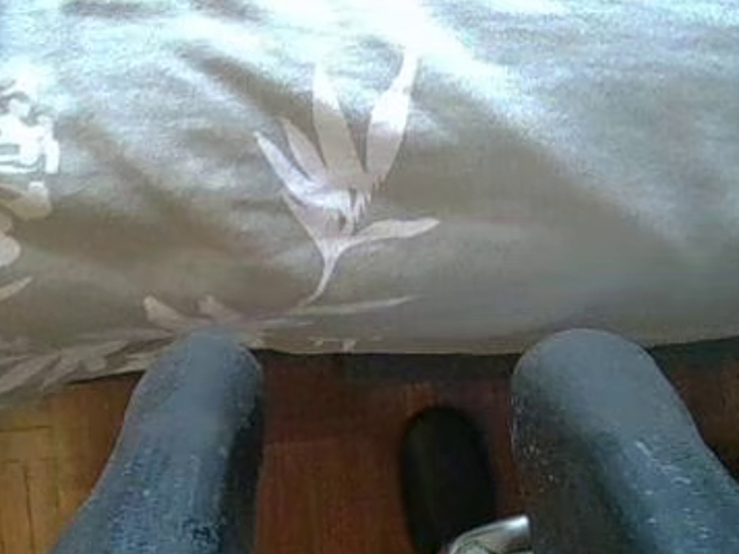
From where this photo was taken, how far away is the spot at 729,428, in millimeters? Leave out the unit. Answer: 661
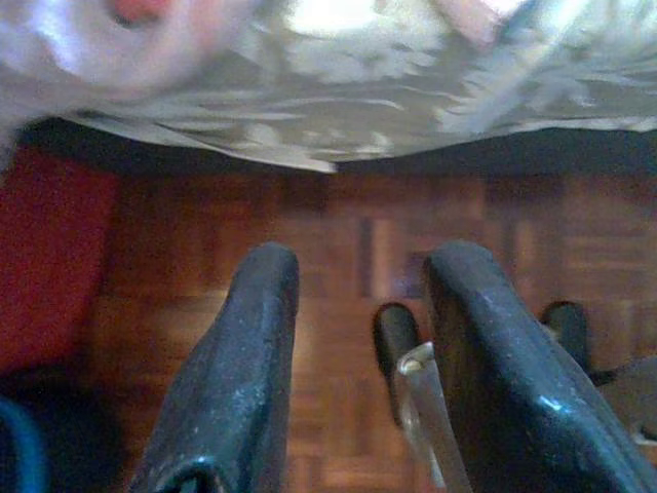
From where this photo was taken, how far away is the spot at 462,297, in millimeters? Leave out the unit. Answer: 74
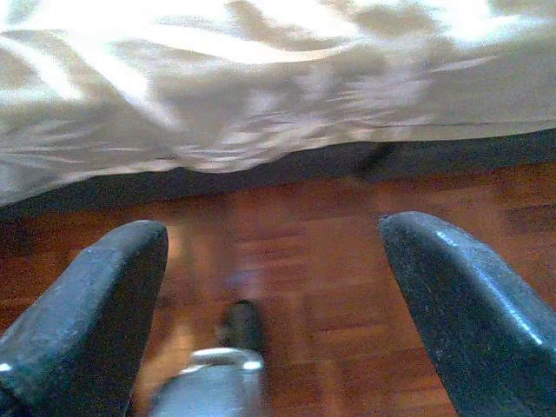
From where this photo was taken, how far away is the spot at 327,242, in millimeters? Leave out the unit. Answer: 666
